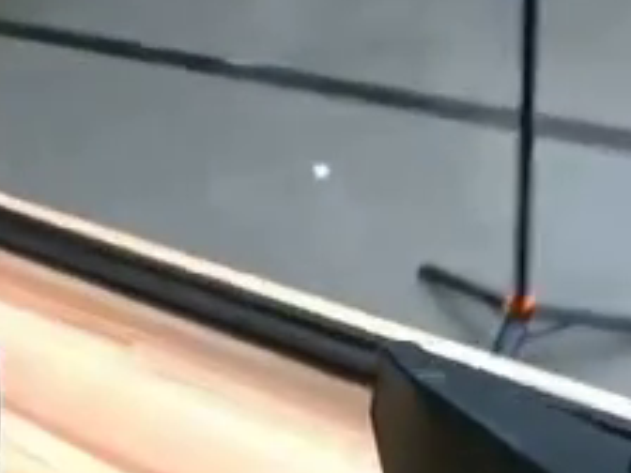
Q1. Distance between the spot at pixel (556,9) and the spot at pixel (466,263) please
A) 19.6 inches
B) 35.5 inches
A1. B

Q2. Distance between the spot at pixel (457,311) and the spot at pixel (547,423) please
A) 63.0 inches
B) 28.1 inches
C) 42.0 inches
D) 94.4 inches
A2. A

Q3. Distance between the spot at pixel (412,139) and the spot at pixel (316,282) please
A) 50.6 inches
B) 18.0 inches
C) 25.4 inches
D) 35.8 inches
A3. B

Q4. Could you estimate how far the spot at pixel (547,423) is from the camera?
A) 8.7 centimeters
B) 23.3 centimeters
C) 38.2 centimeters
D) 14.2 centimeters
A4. A

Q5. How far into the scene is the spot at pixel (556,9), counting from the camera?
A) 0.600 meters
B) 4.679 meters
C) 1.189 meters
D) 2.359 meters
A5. D

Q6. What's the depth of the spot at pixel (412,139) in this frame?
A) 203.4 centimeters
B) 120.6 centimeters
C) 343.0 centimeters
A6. A

